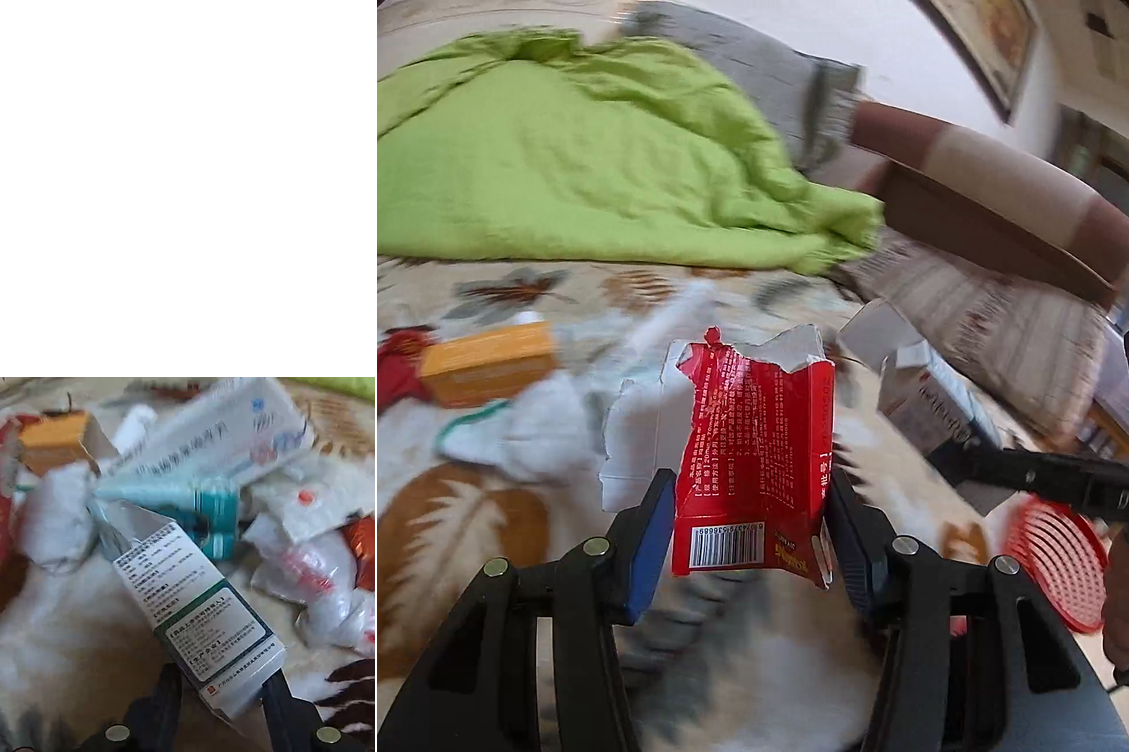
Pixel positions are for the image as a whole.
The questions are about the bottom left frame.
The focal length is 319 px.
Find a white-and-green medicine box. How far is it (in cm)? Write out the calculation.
Position in the image: (199, 610)
Endpoints: (166, 646), (234, 589)
Apparent span = √((234 − 166)² + (646 − 589)²) = 89 px
Physical span ≈ 3.3 cm
Distance = focal length × physical span / apparent span = 319 × 3.3 / 89 = 11.8 cm
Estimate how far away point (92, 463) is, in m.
0.173
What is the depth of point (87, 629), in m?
0.160
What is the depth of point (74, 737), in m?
0.127
